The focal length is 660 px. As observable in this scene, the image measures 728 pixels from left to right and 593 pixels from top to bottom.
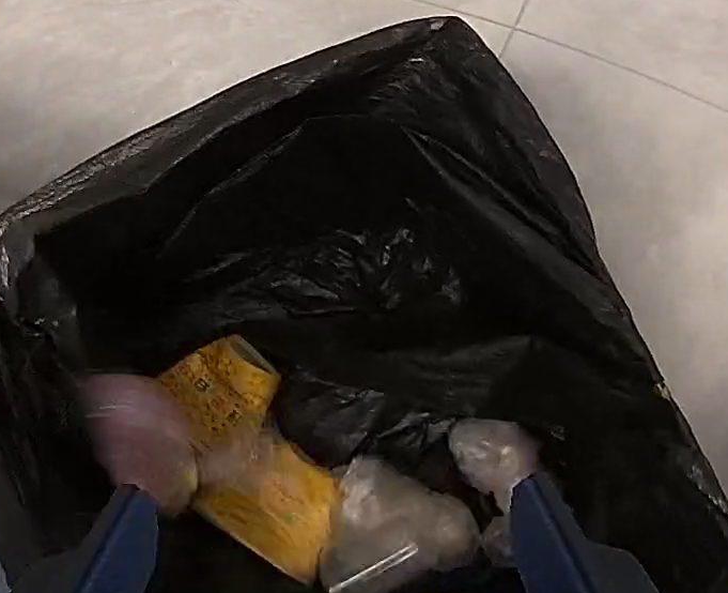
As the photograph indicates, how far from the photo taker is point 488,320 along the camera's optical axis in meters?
0.364

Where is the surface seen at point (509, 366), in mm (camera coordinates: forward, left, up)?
(327, -74, -35)

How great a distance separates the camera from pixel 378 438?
415mm

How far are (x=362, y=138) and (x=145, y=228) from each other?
12.8cm

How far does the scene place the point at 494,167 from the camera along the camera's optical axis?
30.5 centimetres

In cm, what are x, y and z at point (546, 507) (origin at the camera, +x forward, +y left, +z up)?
(10.1, -3.0, -3.4)

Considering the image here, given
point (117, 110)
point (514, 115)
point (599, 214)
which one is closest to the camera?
point (514, 115)

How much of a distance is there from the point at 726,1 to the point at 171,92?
1.808ft

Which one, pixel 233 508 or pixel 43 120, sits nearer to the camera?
pixel 233 508

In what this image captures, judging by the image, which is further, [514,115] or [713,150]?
[713,150]

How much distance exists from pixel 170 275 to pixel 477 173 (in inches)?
8.64

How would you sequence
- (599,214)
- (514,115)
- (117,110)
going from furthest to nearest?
(117,110) → (599,214) → (514,115)

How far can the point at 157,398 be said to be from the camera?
39.1cm

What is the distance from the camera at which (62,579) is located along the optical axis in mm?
81

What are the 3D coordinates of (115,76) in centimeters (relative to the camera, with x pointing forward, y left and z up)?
(60.1, 24.6, 22.3)

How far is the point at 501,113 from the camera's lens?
0.977 feet

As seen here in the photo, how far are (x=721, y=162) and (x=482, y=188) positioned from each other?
11.92 inches

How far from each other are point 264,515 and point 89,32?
543mm

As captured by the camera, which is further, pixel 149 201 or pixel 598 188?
pixel 598 188

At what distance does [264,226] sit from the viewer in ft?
1.365

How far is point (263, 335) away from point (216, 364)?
42 millimetres

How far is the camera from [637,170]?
48.7 centimetres

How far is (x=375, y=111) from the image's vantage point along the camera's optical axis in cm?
33.4
